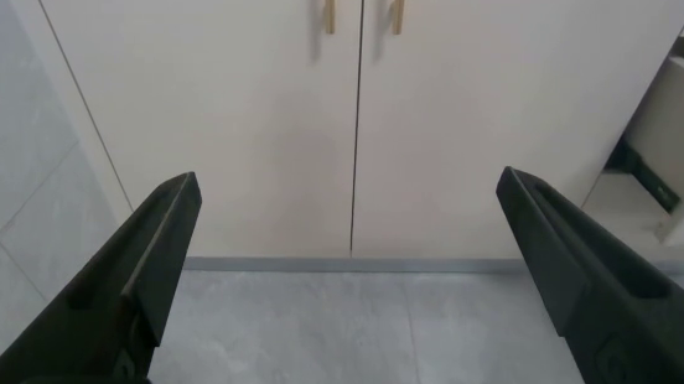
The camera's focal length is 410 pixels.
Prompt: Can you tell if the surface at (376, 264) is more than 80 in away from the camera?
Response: No.

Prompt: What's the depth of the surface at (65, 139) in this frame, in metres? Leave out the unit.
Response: 0.585

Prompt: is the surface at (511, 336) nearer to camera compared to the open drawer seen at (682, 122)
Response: No.

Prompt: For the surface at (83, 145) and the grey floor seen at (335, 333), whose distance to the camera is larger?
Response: grey floor seen at (335, 333)

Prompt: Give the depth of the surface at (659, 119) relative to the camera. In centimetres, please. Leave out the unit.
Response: 59.2

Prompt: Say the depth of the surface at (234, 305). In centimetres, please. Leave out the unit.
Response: 87.1

